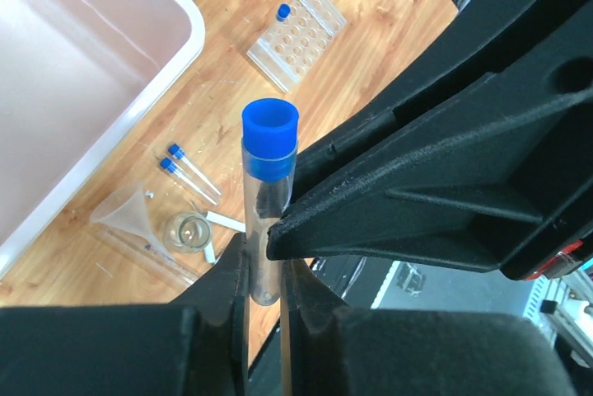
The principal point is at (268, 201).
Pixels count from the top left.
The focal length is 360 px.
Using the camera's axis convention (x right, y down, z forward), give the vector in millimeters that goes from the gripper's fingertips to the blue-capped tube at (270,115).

(1, -37, -72)

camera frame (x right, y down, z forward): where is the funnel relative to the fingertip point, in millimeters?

(-143, -8, 193)

